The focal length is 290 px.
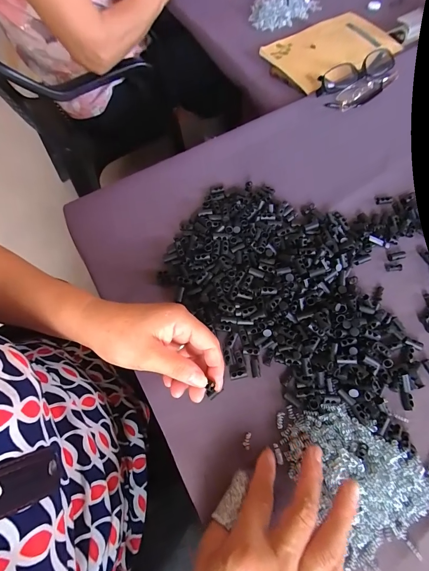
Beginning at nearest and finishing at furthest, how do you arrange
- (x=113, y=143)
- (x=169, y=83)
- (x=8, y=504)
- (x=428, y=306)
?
(x=8, y=504)
(x=428, y=306)
(x=169, y=83)
(x=113, y=143)

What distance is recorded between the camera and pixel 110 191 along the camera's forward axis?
0.393 meters

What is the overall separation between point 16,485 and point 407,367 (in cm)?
34.5

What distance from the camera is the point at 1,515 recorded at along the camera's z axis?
0.170 metres

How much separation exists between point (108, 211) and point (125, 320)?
0.193 meters

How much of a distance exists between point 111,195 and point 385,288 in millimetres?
364

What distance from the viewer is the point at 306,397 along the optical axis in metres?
0.291

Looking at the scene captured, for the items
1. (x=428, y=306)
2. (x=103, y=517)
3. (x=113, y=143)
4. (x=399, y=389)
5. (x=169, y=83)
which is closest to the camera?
(x=103, y=517)

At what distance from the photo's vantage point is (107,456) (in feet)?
0.931

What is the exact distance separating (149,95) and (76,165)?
0.942 feet

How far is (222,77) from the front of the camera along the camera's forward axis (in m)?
0.590

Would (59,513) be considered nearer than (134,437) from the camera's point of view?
Yes

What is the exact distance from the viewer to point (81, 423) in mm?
273

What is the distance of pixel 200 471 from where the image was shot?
0.275 metres

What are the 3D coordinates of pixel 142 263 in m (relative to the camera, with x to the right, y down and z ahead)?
(-0.085, -0.026, 0.343)

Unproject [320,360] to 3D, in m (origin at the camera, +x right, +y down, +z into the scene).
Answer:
(0.105, 0.074, 0.288)

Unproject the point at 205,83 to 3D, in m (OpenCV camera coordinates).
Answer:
(-0.019, -0.433, 0.620)

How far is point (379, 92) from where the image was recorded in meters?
0.451

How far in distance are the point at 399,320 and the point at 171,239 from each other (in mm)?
279

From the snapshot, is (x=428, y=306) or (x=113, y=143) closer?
(x=428, y=306)

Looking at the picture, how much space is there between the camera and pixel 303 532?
0.677 ft

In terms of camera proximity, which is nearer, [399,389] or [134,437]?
[399,389]

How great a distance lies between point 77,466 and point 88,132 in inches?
28.37
